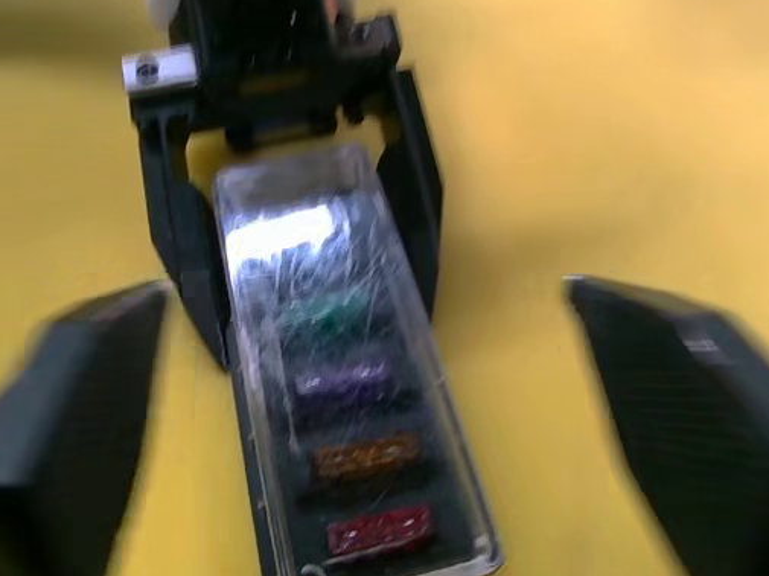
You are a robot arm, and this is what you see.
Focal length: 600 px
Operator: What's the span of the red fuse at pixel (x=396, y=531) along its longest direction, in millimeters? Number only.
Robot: 19
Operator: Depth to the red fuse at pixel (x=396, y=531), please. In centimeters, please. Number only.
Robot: 11.1
